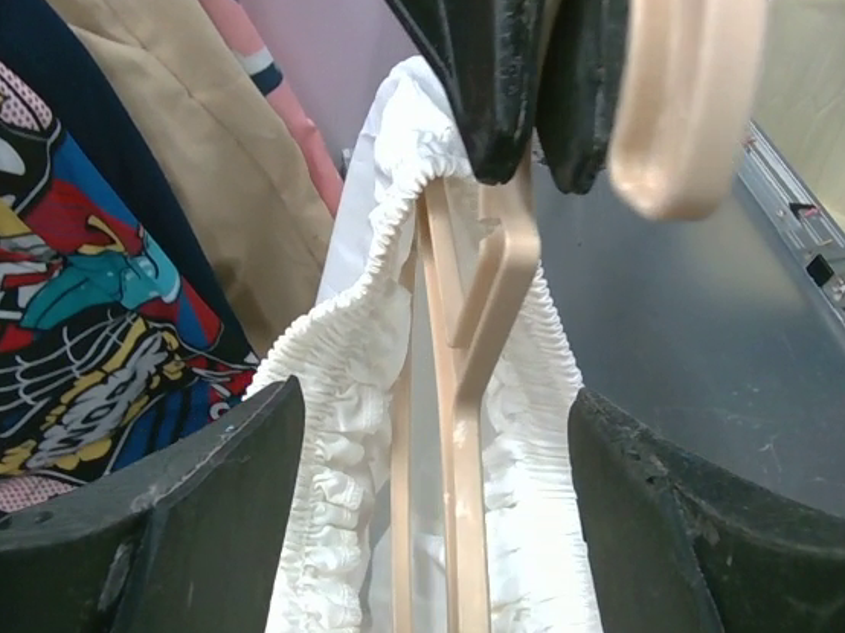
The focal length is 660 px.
How much space is there between your fingertips and the comic-print garment at (22,356) in meters? A rough figure will do. 0.29
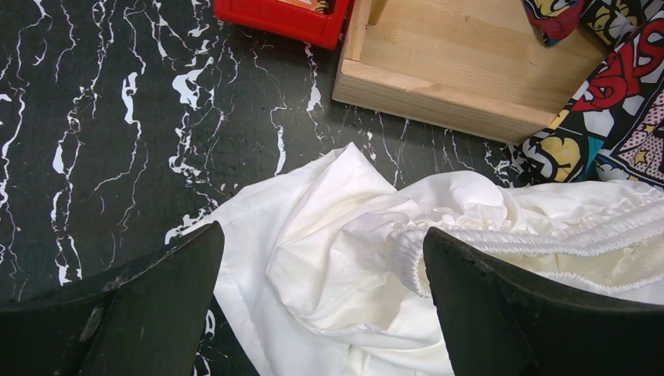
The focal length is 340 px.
How much space is there between your fingertips and the comic-print garment at (600,142) in meters? A rough figure will do. 0.32
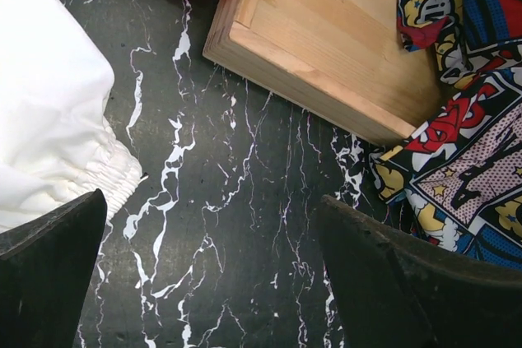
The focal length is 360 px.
How much space is there between your fingertips and the comic-print garment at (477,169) in meters? A rough figure will do. 0.41
